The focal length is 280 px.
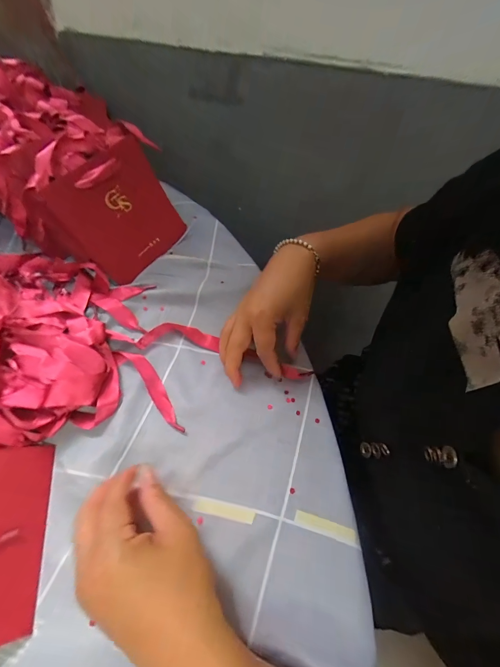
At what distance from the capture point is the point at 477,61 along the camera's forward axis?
342 millimetres

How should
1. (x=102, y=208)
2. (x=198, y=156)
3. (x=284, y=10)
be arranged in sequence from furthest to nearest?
1. (x=198, y=156)
2. (x=102, y=208)
3. (x=284, y=10)

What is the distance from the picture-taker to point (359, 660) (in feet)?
0.680

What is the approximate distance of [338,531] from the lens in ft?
0.837

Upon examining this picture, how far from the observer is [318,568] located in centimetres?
23.6

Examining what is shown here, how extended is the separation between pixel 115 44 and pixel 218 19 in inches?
6.36

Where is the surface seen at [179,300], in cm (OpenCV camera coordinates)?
(-9.6, -4.5, 37.6)

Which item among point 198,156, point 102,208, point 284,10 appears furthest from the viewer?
point 198,156

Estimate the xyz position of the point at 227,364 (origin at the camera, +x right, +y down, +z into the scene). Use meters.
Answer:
(-0.025, 0.035, 0.310)

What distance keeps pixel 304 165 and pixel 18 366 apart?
0.534m

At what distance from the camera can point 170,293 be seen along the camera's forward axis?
37.7 cm

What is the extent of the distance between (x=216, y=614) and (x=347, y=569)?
0.122 metres

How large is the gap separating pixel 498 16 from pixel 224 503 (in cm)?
56.8

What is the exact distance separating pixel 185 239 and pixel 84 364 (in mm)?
236

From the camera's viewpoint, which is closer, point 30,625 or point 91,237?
point 30,625

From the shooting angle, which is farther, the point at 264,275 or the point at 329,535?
the point at 264,275

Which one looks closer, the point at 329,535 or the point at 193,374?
the point at 329,535

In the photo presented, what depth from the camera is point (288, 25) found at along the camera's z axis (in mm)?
294

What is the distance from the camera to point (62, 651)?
211 mm

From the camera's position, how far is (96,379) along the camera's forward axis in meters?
0.298

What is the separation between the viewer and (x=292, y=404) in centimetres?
31.3

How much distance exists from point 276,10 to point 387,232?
9.93 inches

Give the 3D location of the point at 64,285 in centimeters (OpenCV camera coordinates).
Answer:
(-25.6, -6.6, 38.4)
